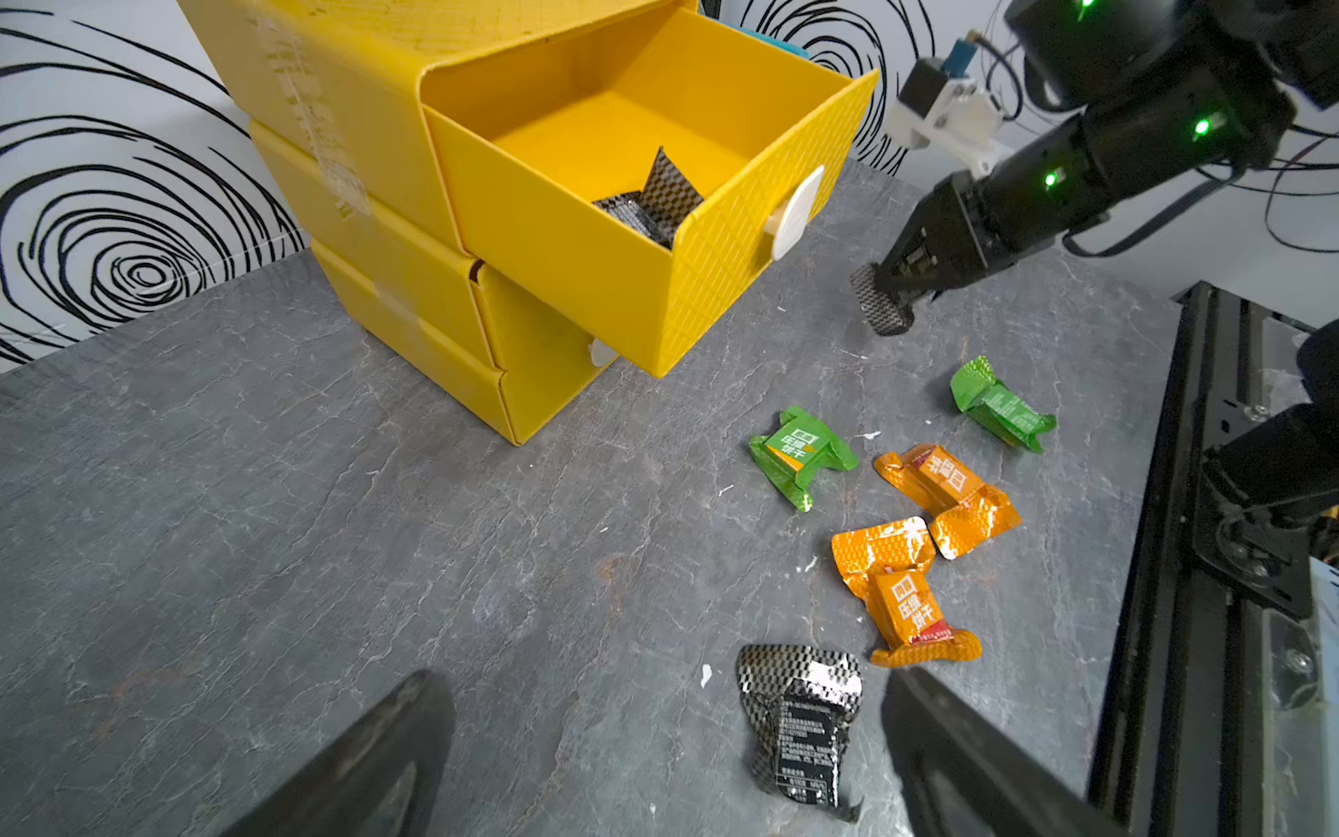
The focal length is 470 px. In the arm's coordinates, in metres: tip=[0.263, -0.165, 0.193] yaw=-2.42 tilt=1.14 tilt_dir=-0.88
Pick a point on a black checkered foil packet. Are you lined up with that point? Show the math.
Black checkered foil packet: pixel (802, 687)
Spot straight below the gripper: (635, 769)
Offset right in the picture ≈ 0.091 m
Offset up in the picture ≈ 0.035 m
Picture right, in the arm's axes = (cos(yaw), sin(yaw)) = (cos(-2.42), sin(-2.42)) = (-0.751, -0.661)
Picture up, in the arm's axes = (-sin(yaw), cos(yaw)) = (0.661, -0.751)
Move = offset right × picture right + offset up × picture up = 0.091 × (-0.751, -0.661) + 0.035 × (0.661, -0.751) = (-0.045, -0.086) m
New position = tip + move = (0.263, -0.165) + (-0.045, -0.086) = (0.218, -0.251) m
Distance to move = √((-0.045)² + (-0.086)²) = 0.097 m
Lined up (within 0.02 m)? 0.097 ≥ 0.02, so no
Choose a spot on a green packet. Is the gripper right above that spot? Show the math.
Green packet: pixel (983, 396)
Spot straight below the gripper: (635, 769)
Offset right in the picture ≈ 0.283 m
Offset up in the picture ≈ 0.241 m
Picture right, in the arm's axes = (cos(yaw), sin(yaw)) = (cos(-2.42), sin(-2.42)) = (-0.751, -0.661)
Picture up, in the arm's axes = (-sin(yaw), cos(yaw)) = (0.661, -0.751)
Move = offset right × picture right + offset up × picture up = 0.283 × (-0.751, -0.661) + 0.241 × (0.661, -0.751) = (-0.053, -0.368) m
New position = tip + move = (0.263, -0.165) + (-0.053, -0.368) = (0.210, -0.533) m
Distance to move = √((-0.053)² + (-0.368)²) = 0.372 m
Lined up (within 0.02 m)? 0.372 ≥ 0.02, so no
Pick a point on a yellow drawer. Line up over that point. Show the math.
Yellow drawer: pixel (415, 271)
Spot straight below the gripper: (635, 769)
Offset right in the picture ≈ -0.130 m
Offset up in the picture ≈ 0.197 m
Picture right, in the arm's axes = (cos(yaw), sin(yaw)) = (cos(-2.42), sin(-2.42)) = (-0.751, -0.661)
Picture up, in the arm's axes = (-sin(yaw), cos(yaw)) = (0.661, -0.751)
Move = offset right × picture right + offset up × picture up = -0.130 × (-0.751, -0.661) + 0.197 × (0.661, -0.751) = (0.228, -0.062) m
New position = tip + move = (0.263, -0.165) + (0.228, -0.062) = (0.491, -0.227) m
Distance to move = √(0.228² + (-0.062)²) = 0.236 m
Lined up before moving (within 0.02 m)? 0.236 ≥ 0.02, so no
